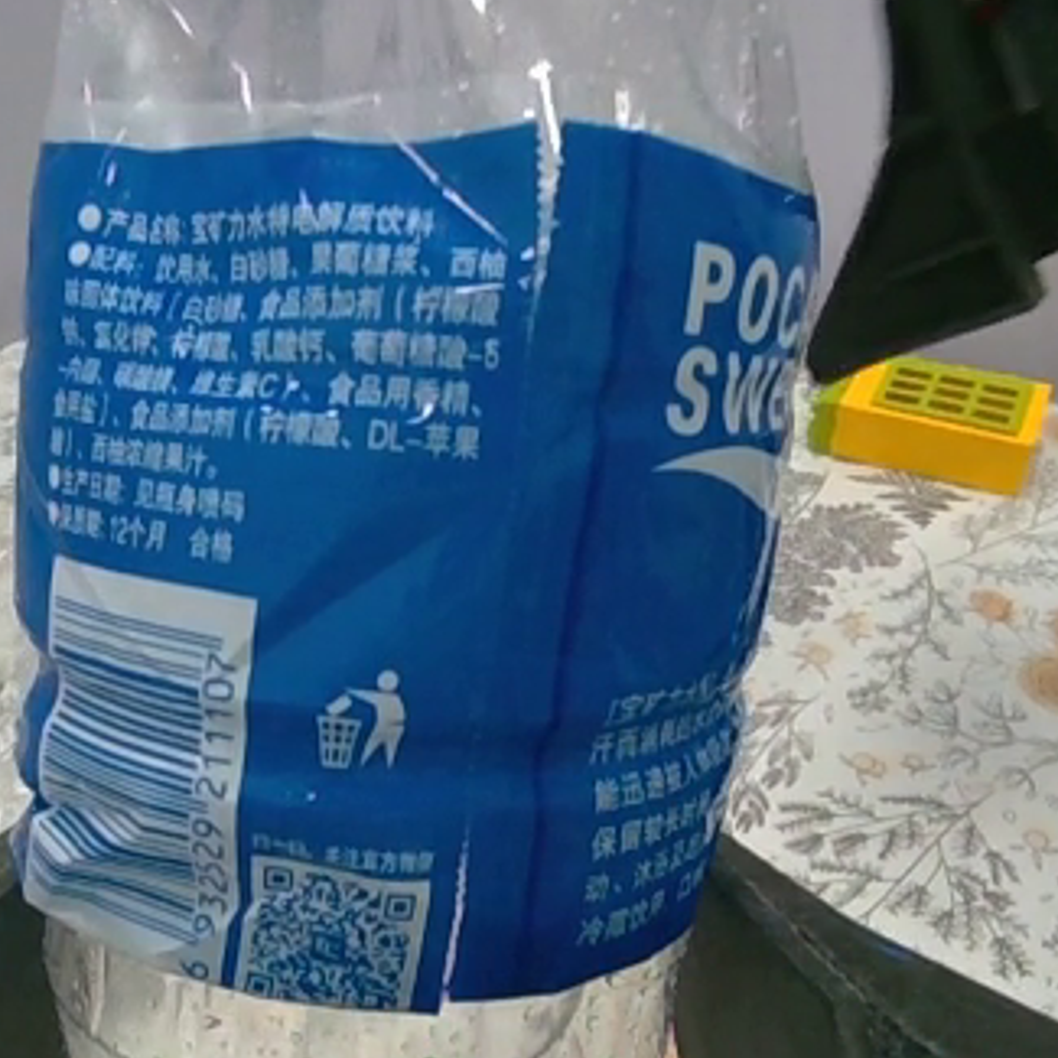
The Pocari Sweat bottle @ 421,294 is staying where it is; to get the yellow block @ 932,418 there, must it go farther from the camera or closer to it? closer
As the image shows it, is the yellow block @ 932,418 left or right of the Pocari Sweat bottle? right
